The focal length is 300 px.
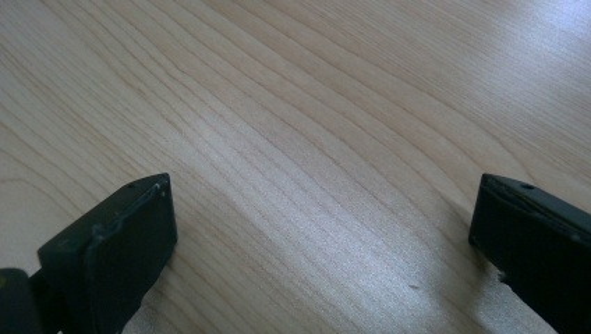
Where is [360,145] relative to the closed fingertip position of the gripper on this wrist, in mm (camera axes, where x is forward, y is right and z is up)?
(0, 15, 14)

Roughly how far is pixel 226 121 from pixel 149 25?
69mm

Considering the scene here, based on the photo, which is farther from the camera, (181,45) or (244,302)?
(181,45)

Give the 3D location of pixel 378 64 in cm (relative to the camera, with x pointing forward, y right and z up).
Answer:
(13.0, 3.6, 4.4)

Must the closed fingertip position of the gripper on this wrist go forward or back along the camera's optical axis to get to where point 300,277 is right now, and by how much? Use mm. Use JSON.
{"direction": "back", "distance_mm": 20}

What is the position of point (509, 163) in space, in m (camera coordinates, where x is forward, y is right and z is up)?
(0.109, 0.078, 0.001)

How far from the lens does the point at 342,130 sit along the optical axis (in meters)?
0.116

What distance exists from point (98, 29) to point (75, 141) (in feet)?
0.203

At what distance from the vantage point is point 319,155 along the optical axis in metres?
0.111

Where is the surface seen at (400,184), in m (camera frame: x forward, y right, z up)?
(0.106, 0.037, -0.006)

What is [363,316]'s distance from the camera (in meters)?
0.087

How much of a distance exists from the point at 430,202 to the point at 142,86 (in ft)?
0.395

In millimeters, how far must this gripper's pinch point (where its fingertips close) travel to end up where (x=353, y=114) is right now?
31

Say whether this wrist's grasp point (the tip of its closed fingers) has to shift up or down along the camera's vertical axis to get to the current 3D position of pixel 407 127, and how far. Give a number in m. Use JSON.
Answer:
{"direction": "up", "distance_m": 0.022}

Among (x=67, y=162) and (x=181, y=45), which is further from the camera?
(x=181, y=45)

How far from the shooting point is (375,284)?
9.1cm

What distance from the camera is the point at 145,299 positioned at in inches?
3.52

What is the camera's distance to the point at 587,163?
10.9 centimetres

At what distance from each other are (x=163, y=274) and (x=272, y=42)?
10.4 cm

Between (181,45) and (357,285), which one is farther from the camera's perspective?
(181,45)

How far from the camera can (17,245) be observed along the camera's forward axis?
0.097 metres

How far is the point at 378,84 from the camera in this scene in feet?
0.411

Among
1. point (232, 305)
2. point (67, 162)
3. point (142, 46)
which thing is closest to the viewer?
point (232, 305)

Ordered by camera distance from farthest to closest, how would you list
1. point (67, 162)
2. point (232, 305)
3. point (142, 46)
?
point (142, 46)
point (67, 162)
point (232, 305)

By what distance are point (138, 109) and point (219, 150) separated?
4.0 centimetres

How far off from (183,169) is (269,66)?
2.25 inches

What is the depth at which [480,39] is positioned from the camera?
13.7 cm
